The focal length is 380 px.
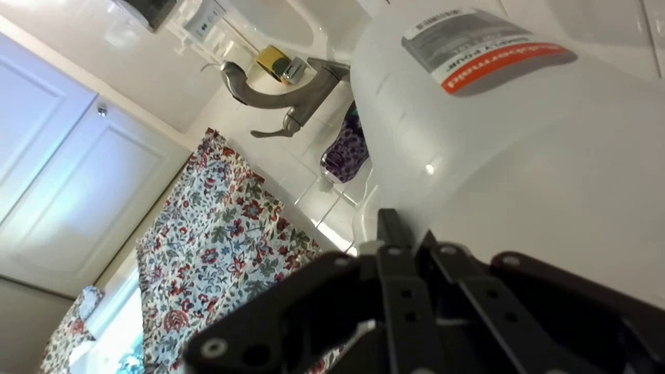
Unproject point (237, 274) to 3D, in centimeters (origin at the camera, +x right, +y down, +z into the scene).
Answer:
(-18.5, 16.7, 73.2)

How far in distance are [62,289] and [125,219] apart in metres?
0.420

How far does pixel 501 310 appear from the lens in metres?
0.091

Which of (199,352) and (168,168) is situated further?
(168,168)

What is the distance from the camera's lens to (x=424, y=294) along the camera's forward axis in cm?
9.7

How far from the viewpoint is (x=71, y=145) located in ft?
5.491

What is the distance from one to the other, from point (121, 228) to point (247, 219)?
1462 mm

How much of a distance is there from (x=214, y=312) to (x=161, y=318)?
222 mm

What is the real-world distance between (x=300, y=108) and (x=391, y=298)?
79.8 cm

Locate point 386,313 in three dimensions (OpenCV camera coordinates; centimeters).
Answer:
(1.2, 3.0, 9.0)

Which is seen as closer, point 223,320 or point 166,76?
point 223,320

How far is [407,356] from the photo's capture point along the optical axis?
7.4cm

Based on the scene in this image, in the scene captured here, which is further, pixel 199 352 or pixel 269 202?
pixel 269 202

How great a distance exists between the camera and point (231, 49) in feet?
4.288

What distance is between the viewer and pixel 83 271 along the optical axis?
195.0 cm

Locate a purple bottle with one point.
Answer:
(346, 148)

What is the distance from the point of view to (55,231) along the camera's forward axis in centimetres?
178.2

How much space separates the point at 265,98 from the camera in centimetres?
76.0
